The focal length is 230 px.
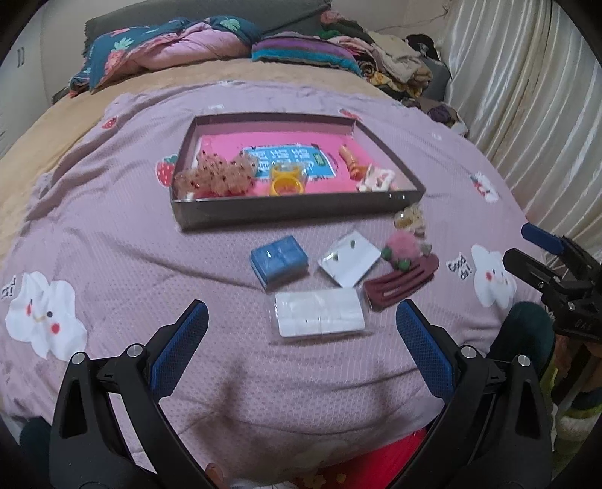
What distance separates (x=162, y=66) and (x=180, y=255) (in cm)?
122.7

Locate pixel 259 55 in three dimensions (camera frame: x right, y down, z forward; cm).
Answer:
(-21.2, -93.8, 88.9)

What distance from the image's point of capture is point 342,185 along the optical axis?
0.304 metres

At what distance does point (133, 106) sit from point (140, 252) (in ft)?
1.465

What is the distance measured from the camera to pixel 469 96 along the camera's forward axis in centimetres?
119.8

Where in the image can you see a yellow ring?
(288, 184)

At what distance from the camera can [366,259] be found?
0.725 ft

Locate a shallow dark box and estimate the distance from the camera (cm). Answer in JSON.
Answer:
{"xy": [293, 210], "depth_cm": 23.3}

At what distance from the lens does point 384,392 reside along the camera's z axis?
0.512 feet

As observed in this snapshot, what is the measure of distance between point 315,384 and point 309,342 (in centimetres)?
3.5

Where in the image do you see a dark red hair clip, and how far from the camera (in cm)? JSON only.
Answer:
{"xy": [400, 281], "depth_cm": 22.0}

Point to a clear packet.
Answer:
(320, 313)

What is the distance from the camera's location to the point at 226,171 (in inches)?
9.49

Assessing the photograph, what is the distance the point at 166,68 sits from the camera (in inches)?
31.47

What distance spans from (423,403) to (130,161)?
0.482m

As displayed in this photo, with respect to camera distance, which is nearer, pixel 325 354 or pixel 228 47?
pixel 325 354

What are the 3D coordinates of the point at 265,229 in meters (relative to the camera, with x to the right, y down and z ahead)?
(-0.035, -0.010, 0.234)

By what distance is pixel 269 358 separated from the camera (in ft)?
0.518

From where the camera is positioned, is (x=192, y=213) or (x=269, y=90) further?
(x=269, y=90)

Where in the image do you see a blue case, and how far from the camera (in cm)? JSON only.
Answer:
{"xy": [279, 259], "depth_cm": 19.1}

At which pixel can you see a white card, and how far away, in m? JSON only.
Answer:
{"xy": [350, 258], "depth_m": 0.218}

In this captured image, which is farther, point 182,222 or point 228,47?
point 228,47

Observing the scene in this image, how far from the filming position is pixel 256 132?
0.370 m
